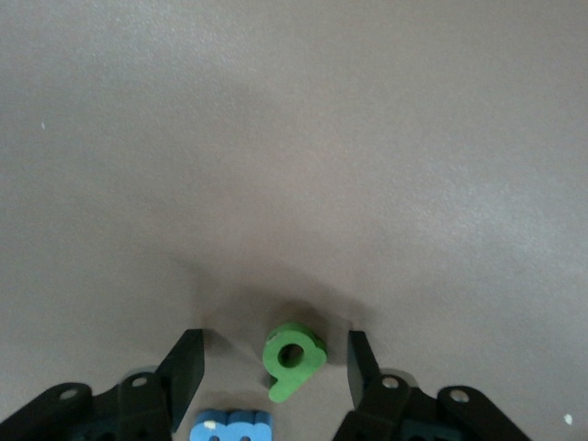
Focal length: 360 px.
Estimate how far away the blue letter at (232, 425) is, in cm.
15.7
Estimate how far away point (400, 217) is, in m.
0.146
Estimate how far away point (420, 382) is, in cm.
16.0
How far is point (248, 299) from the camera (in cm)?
15.3
